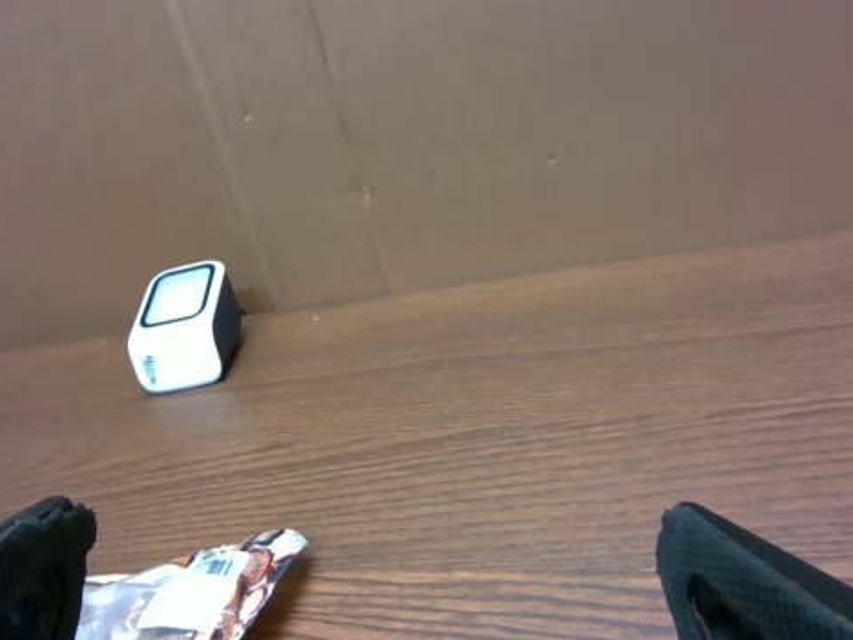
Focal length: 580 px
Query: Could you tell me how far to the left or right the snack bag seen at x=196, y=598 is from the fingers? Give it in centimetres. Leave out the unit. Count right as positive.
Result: -9.6
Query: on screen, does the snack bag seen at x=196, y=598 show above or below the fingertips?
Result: below
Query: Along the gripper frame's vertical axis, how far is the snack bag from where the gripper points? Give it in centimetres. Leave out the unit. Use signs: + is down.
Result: 17.7
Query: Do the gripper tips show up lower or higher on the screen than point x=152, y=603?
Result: higher
